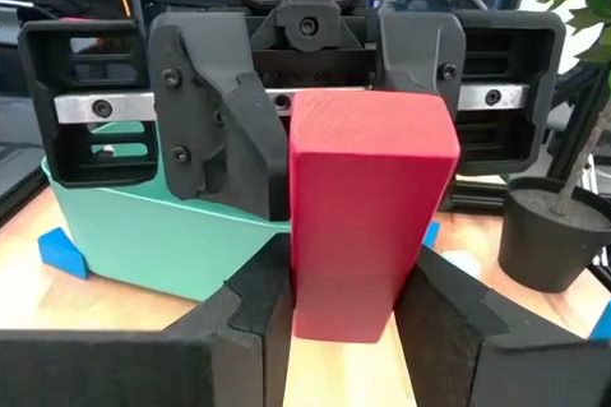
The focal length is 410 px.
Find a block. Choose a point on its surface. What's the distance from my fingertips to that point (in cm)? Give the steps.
Where the fingertips would meet: at (345, 253), depth ≈ 11.0 cm
Block: at (373, 138), depth ≈ 6.4 cm
Forward = object depth - fingertip depth = 6.4 - 11.0 = -4.6 cm
Right of the fingertips ≈ 0.0 cm
Down from the fingertips ≈ -2.6 cm
Straight-line distance = √(forward² + right² + down²) = √((-4.6)² + 0.0² + (-2.6)²) = 5.3 cm
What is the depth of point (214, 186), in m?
0.157
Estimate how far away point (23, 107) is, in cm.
302.4
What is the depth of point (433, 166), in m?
0.064
